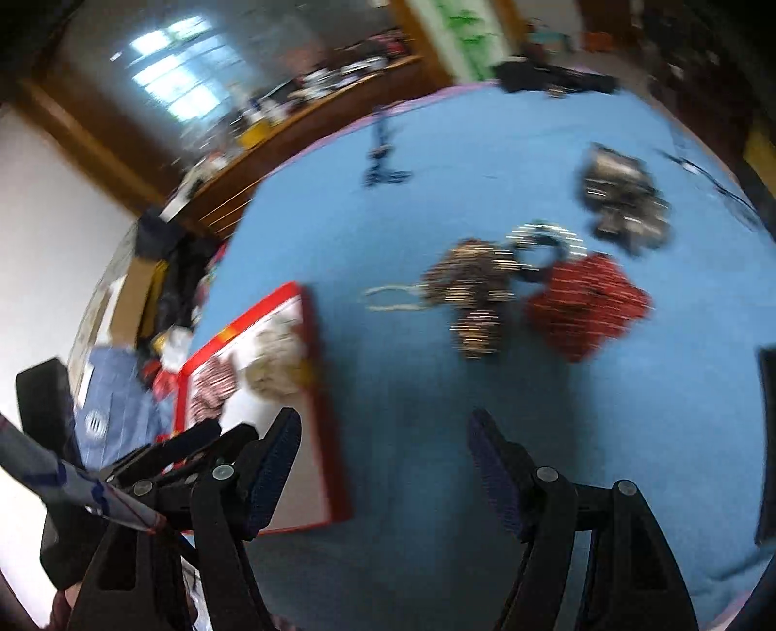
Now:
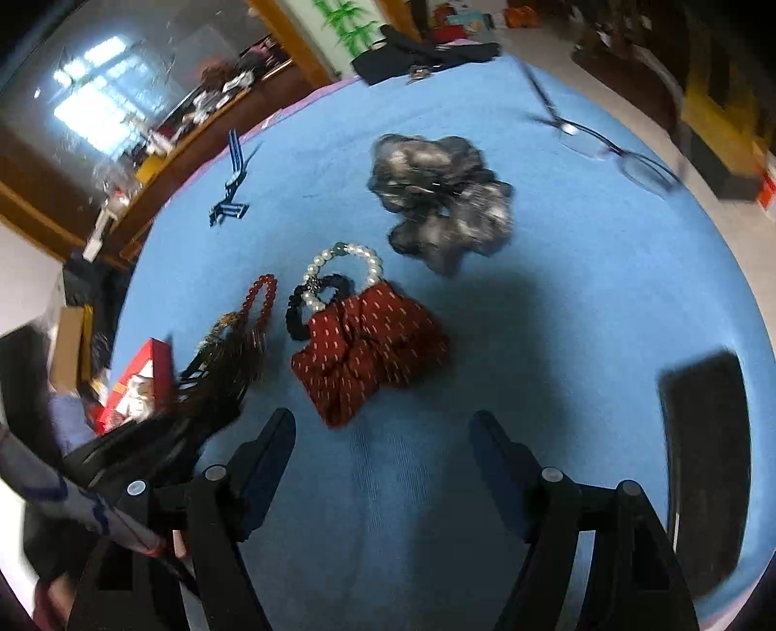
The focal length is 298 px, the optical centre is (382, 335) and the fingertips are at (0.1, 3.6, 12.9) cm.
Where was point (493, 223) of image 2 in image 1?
[662, 227]
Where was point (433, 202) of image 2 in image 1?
[627, 203]
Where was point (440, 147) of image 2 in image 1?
[633, 164]
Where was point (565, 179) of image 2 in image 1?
[696, 209]
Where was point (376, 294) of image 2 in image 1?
[603, 259]
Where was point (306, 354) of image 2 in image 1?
[548, 298]
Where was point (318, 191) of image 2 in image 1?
[493, 174]
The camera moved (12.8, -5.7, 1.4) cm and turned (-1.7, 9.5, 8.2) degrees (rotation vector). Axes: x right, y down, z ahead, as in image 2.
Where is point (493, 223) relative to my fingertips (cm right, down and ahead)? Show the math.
Same point in image 1: (662, 227)
Lens distortion: too large to triangulate
Depth ≈ 17.2 cm
Right of the camera ≈ 7.1 cm
Down from the camera ≈ -7.2 cm
Offset = (right, down, depth) − fingertips = (7.1, -7.2, 17.2) − (0.1, 3.6, 12.9) = (7.0, -10.8, 4.3) cm
Would the fingertips close on that exact spot? no
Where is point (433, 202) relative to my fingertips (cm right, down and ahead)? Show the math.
Same point in image 1: (627, 203)
Lens distortion: too large to triangulate
Depth ≈ 17.9 cm
Right of the camera ≈ 3.3 cm
Down from the camera ≈ -8.7 cm
Offset = (right, down, depth) − fingertips = (3.3, -8.7, 17.9) − (0.1, 3.6, 12.9) = (3.2, -12.3, 5.0) cm
Would the fingertips close on that exact spot? no
